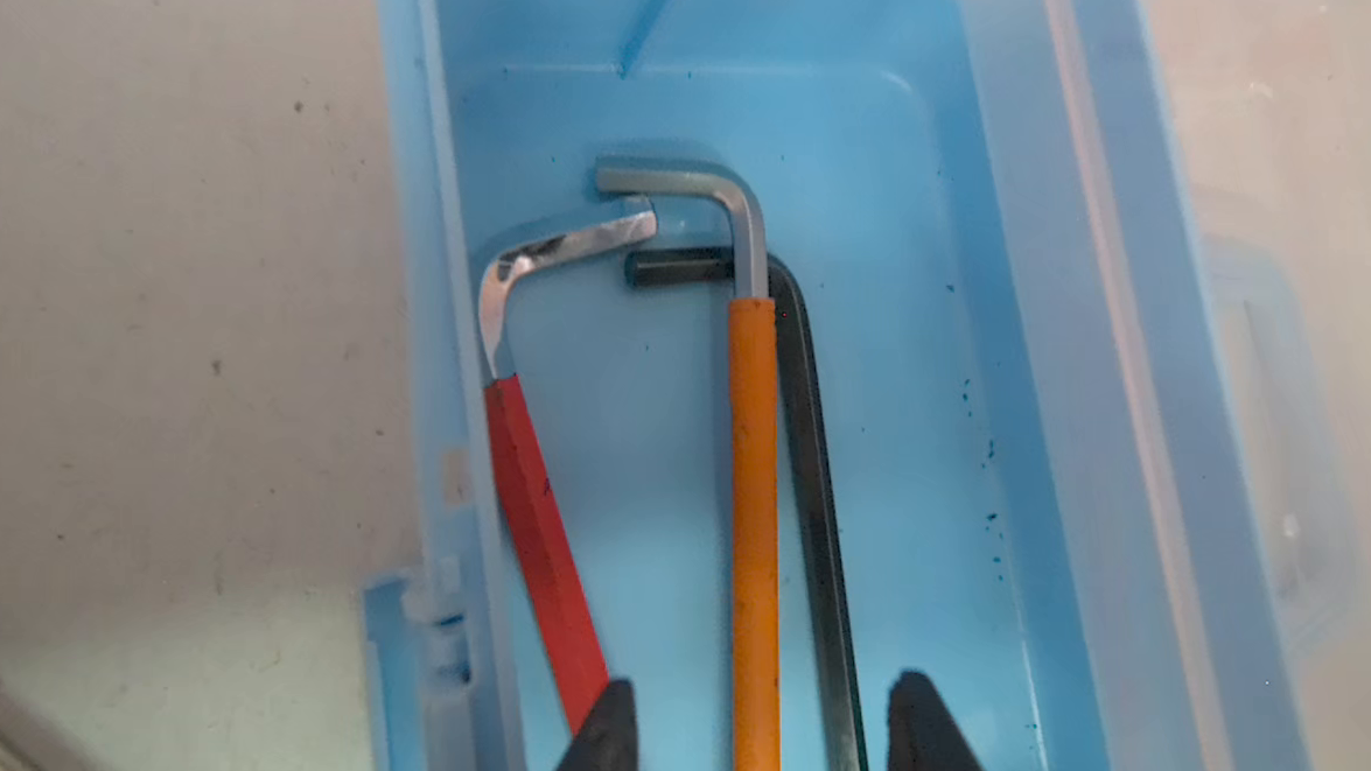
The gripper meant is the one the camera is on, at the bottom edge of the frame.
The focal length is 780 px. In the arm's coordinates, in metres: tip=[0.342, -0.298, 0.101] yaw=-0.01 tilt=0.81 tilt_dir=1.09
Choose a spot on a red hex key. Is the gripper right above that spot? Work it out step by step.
Red hex key: at (552, 518)
Spot straight below the gripper: (587, 631)
Error right in the image ≈ -0.008 m
Error up in the image ≈ 0.021 m
Image right, in the arm's axes = (cos(yaw), sin(yaw)) = (cos(-0.01), sin(-0.01)) = (1.000, -0.010)
Image up, in the arm's axes = (-sin(yaw), cos(yaw)) = (0.010, 1.000)
Move = error right × image right + error up × image up = -0.008 × (1.000, -0.010) + 0.021 × (0.010, 1.000) = (-0.008, 0.021) m
Target = tip + move = (0.342, -0.298) + (-0.008, 0.021) = (0.334, -0.277) m
Length of the move = √((-0.008)² + 0.021²) = 0.022 m
Lined up (within 0.02 m)? 0.022 ≥ 0.02, so no
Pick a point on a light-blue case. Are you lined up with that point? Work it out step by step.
Light-blue case: at (406, 81)
Spot straight below the gripper: (587, 631)
Error right in the image ≈ -0.044 m
Error up in the image ≈ 0.079 m
Image right, in the arm's axes = (cos(yaw), sin(yaw)) = (cos(-0.01), sin(-0.01)) = (1.000, -0.010)
Image up, in the arm's axes = (-sin(yaw), cos(yaw)) = (0.010, 1.000)
Move = error right × image right + error up × image up = -0.044 × (1.000, -0.010) + 0.079 × (0.010, 1.000) = (-0.043, 0.079) m
Target = tip + move = (0.342, -0.298) + (-0.043, 0.079) = (0.299, -0.219) m
Length of the move = √((-0.043)² + 0.079²) = 0.090 m
Lined up (within 0.02 m)? 0.090 ≥ 0.02, so no
